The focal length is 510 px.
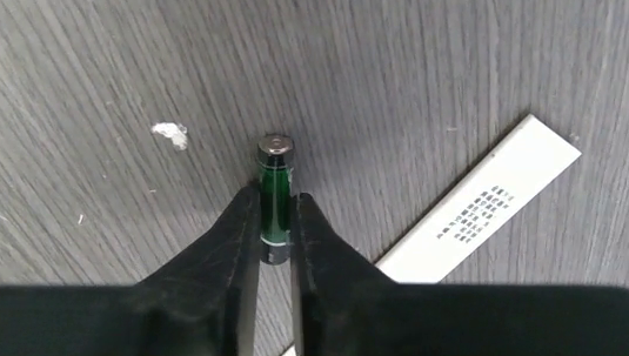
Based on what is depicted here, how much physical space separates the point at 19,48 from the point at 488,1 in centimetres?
11.5

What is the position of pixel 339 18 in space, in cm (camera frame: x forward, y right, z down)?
(12.3, 0.6, -3.9)

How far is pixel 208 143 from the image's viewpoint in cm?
13.6

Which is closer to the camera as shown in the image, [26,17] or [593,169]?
[26,17]

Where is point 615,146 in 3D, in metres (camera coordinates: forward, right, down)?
(0.183, 0.105, -0.011)

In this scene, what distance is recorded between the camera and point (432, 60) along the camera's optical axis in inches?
5.47

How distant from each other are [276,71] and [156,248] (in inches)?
2.66

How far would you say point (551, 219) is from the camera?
0.657 feet

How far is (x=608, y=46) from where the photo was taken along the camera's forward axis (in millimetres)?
153

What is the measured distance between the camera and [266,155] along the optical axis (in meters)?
0.139

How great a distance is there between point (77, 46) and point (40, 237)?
0.199ft

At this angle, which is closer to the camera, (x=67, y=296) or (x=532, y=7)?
(x=67, y=296)

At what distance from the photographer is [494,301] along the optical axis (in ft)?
0.115

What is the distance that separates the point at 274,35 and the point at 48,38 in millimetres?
51

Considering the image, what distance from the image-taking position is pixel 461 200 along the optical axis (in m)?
0.173

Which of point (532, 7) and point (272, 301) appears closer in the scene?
point (532, 7)

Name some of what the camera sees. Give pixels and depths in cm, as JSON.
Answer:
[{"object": "dark green battery", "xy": [274, 192], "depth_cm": 14.2}]

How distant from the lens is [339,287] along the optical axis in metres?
0.079
